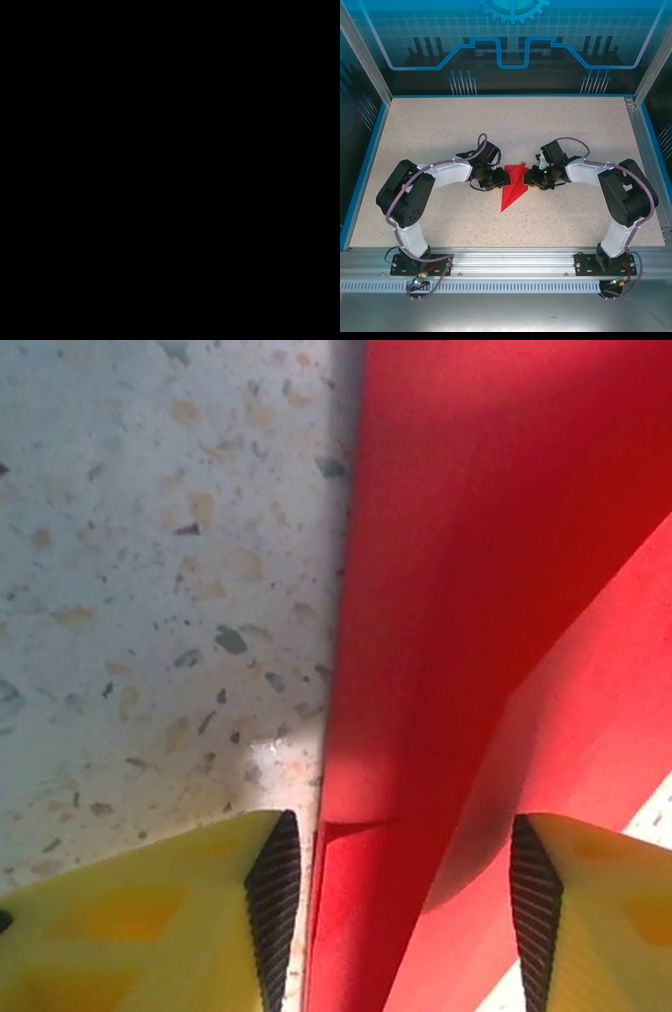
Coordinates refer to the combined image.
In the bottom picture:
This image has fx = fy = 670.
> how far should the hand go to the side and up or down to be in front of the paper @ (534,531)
Right: 2.0 cm, then up: 3.4 cm.
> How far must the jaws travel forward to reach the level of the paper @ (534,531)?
3.3 cm.
